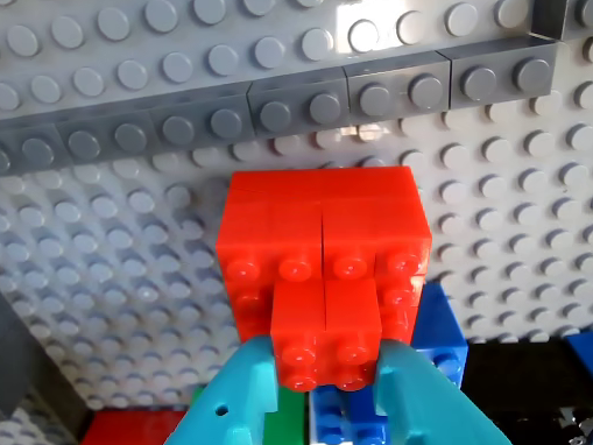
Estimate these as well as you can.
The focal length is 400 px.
grey baseplate visible?
Yep

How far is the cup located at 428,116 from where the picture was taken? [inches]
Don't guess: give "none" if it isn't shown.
none

